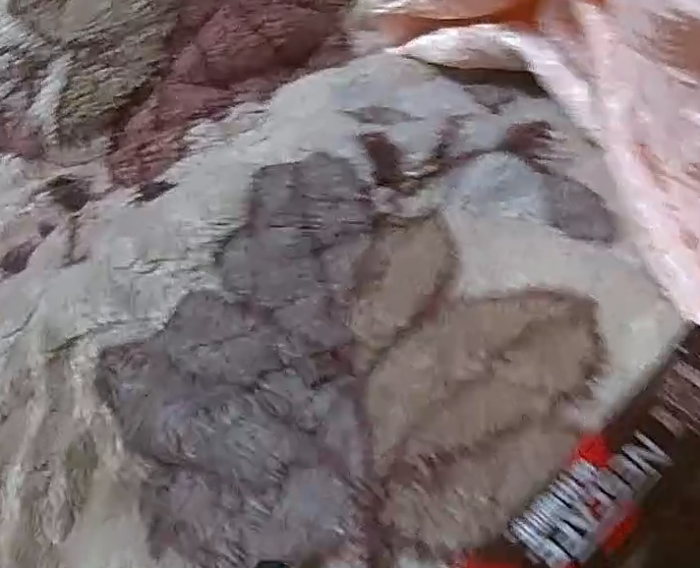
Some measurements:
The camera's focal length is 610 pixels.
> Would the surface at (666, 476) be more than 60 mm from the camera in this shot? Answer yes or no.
yes
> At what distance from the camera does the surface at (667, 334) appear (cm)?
~13.8 cm
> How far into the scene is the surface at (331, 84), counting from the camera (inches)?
~9.0 in
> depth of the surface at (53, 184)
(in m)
~0.222 m
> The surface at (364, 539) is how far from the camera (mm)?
~118 mm
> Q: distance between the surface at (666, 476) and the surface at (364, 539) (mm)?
~67 mm
